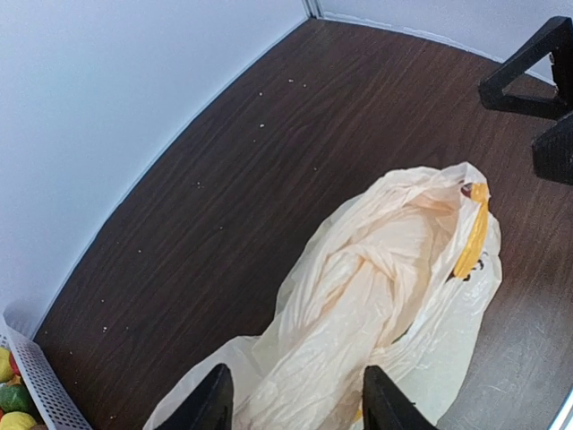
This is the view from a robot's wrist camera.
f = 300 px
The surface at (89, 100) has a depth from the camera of 39.7 centimeters.
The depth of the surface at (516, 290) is 25.0 centimeters.
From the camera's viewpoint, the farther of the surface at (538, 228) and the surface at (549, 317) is the surface at (538, 228).
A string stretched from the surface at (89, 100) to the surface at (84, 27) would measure 12.6 centimeters.
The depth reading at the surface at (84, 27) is 32.6 centimeters.
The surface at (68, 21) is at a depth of 30.1 centimeters.
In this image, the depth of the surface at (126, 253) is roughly 44.5 centimeters.
